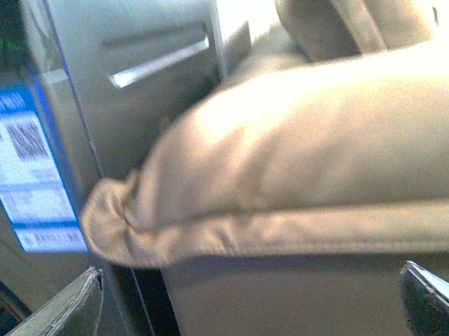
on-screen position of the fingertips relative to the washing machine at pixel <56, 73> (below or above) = below
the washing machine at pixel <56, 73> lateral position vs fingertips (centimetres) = left 11.3
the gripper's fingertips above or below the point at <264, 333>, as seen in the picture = above
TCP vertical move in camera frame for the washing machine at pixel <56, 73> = up
